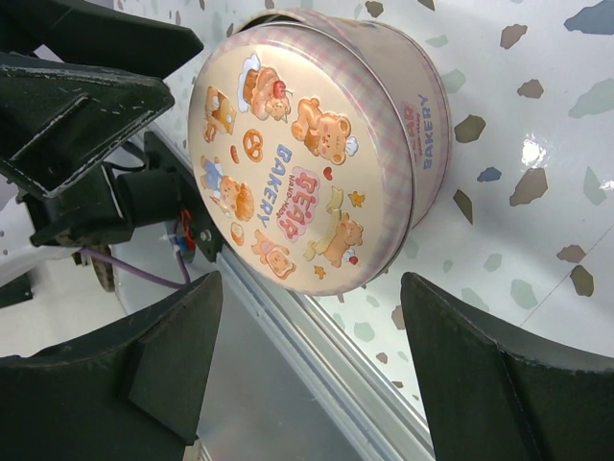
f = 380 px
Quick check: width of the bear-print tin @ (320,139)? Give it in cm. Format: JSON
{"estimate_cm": 13.8}
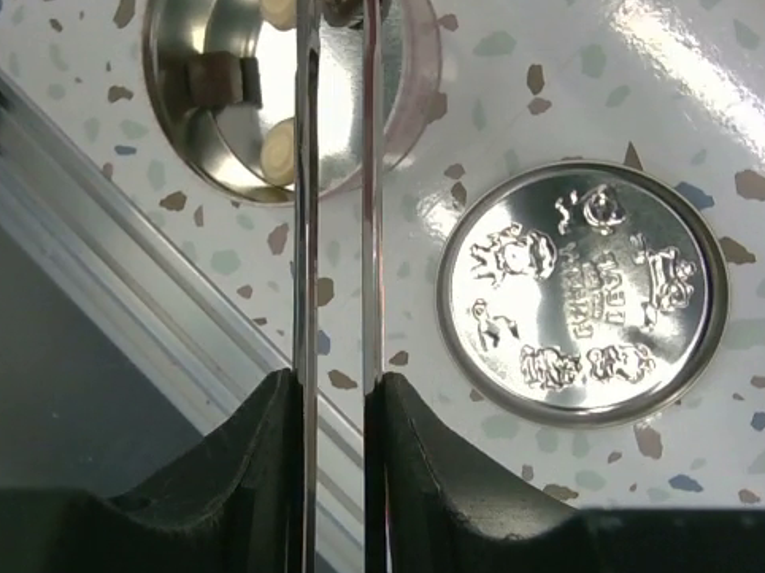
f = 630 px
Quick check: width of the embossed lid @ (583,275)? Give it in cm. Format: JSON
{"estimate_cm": 13.7}
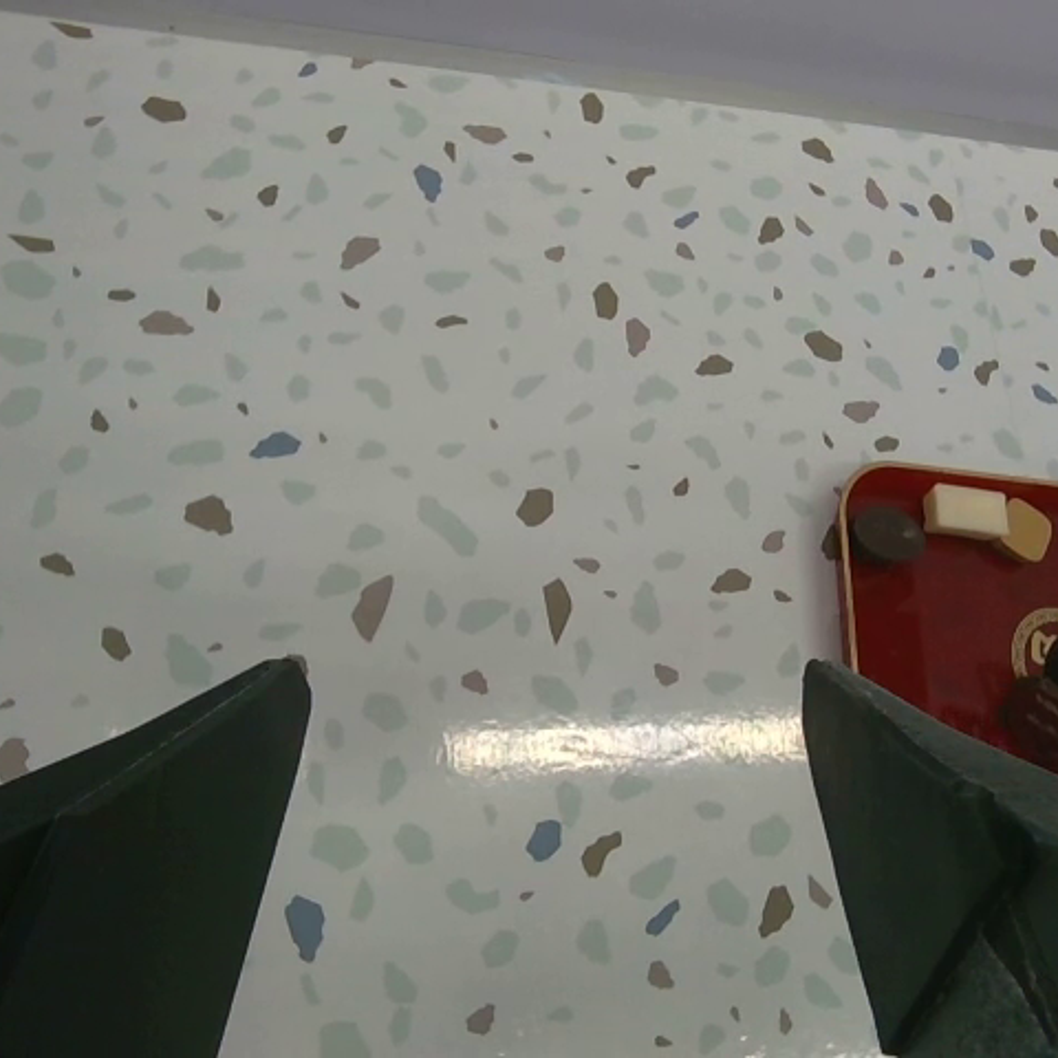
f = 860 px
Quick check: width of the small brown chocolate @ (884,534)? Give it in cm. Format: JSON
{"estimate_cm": 2.5}
